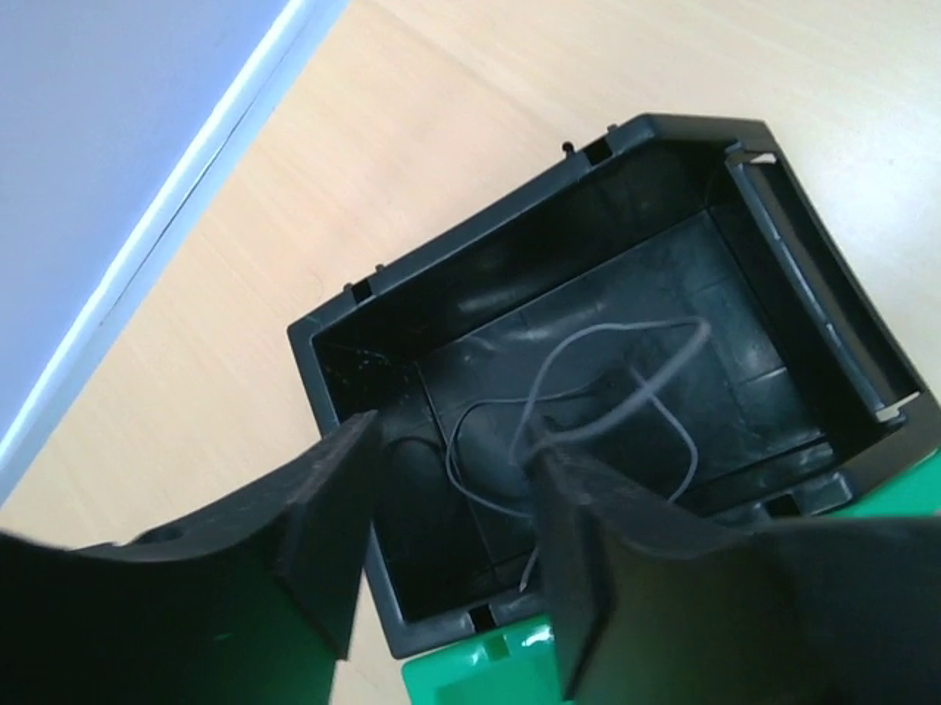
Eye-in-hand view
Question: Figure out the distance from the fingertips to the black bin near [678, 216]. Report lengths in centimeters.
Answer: 13.8 centimetres

